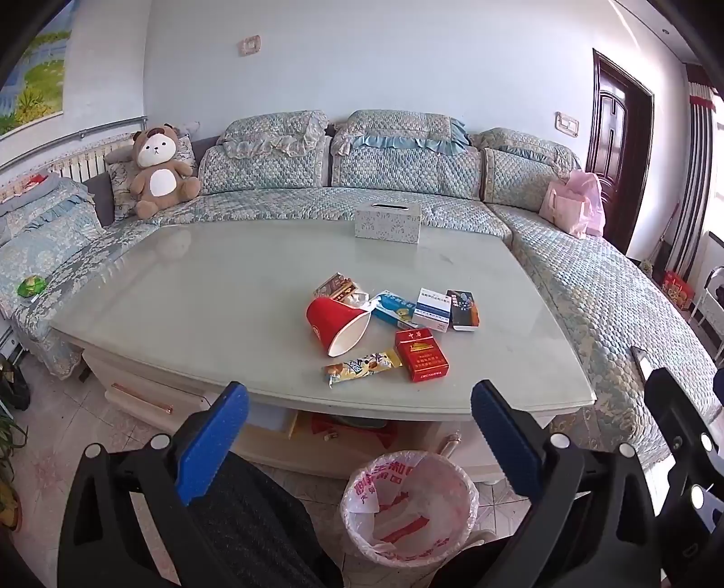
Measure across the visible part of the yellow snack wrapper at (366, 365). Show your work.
Physical size ~ 10.9 cm
Edge pixels: (327, 377), (398, 356)
Size in pixels = sqrt((398 - 327)**2 + (377 - 356)**2) = 74 px
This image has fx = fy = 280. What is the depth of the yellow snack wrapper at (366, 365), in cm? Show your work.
Distance from the camera = focal length * physical size / size in pixels = 280 * 10.9 / 74 = 41.2 cm
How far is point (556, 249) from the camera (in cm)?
97.7
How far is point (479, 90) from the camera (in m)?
1.415
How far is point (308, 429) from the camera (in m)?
0.689
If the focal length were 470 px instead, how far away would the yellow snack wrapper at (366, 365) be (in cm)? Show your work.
Distance from the camera = focal length * physical size / size in pixels = 470 * 10.9 / 74 = 69.2 cm
